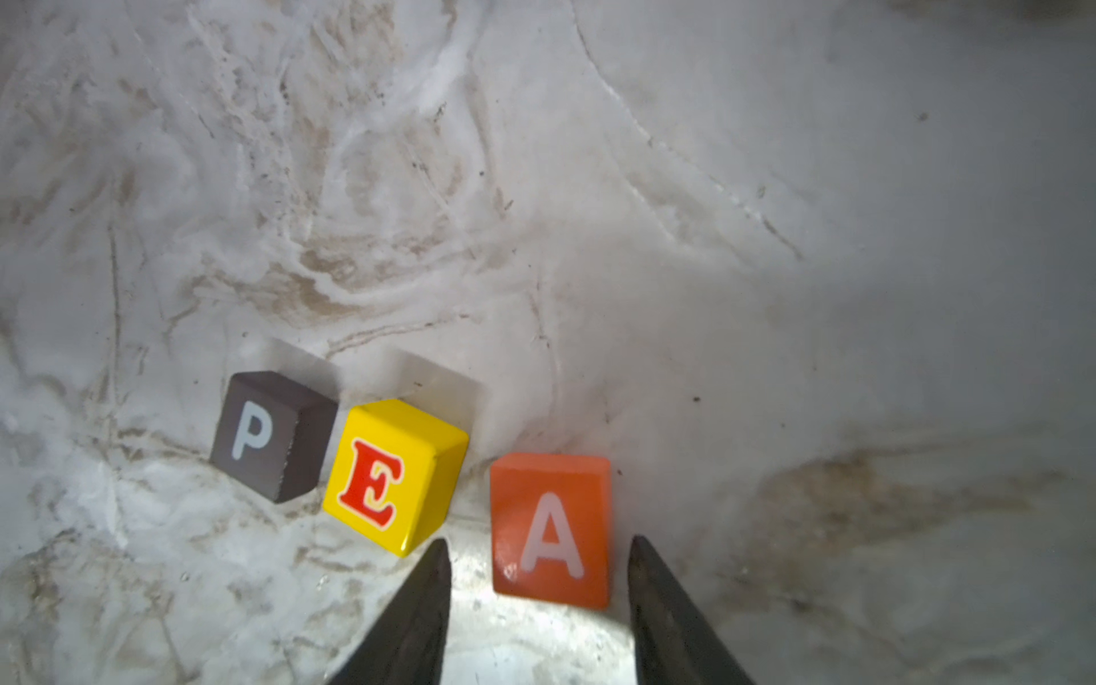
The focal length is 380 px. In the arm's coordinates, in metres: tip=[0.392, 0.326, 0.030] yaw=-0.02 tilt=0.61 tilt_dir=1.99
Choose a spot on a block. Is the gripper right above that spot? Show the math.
Block: pixel (549, 491)
Spot straight below the gripper: (542, 559)
Gap right in the image ≈ 0.003 m
Gap up in the image ≈ 0.016 m
Image right, in the arm's axes = (cos(yaw), sin(yaw)) = (cos(-0.02), sin(-0.02)) = (1.000, -0.020)
Image up, in the arm's axes = (-sin(yaw), cos(yaw)) = (0.020, 1.000)
Move = gap right × image right + gap up × image up = 0.003 × (1.000, -0.020) + 0.016 × (0.020, 1.000) = (0.003, 0.016) m
New position = tip + move = (0.392, 0.326) + (0.003, 0.016) = (0.395, 0.342) m
Distance to move = √(0.003² + 0.016²) = 0.016 m
Lined up (within 0.02 m)? 0.016 < 0.02, so yes
